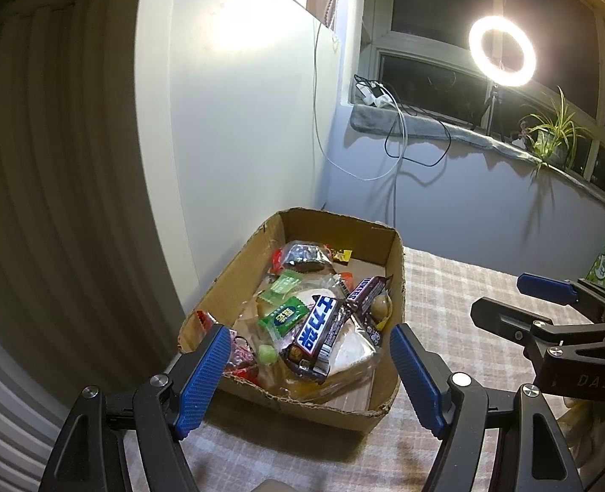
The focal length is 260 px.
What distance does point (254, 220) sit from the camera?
38.3 centimetres

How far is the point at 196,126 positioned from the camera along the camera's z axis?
0.676 ft

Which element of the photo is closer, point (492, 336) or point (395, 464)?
point (395, 464)

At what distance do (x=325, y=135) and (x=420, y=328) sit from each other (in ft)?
1.770

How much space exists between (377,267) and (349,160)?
49.3 cm

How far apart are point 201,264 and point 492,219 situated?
82.8cm

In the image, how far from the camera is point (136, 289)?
0.262m

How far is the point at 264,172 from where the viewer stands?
1.228 ft

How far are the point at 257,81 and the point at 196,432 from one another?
377 mm

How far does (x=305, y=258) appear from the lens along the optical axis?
327 mm

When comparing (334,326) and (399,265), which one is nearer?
(334,326)

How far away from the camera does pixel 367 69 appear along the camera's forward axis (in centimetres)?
114.4

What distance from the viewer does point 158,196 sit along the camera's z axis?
17.8 cm

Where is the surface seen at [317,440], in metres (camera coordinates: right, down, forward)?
(0.011, 0.157, 0.169)

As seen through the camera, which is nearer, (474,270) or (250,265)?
(250,265)

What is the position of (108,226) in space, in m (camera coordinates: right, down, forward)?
(-0.195, -0.022, 0.209)

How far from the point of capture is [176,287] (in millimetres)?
219
